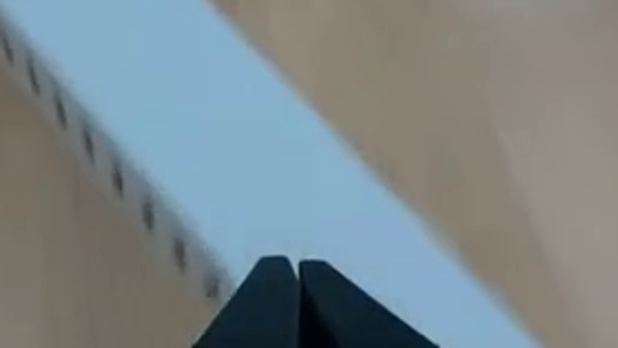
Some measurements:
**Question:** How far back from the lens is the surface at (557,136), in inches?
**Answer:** 11.5 inches

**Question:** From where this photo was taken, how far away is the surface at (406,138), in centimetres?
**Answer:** 27.7 centimetres

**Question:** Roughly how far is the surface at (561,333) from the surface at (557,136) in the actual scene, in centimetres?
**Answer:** 7.8 centimetres

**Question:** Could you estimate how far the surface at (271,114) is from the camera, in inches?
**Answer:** 8.2 inches

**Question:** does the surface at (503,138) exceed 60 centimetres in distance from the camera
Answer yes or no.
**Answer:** no

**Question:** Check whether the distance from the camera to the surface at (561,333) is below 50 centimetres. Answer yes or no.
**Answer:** yes

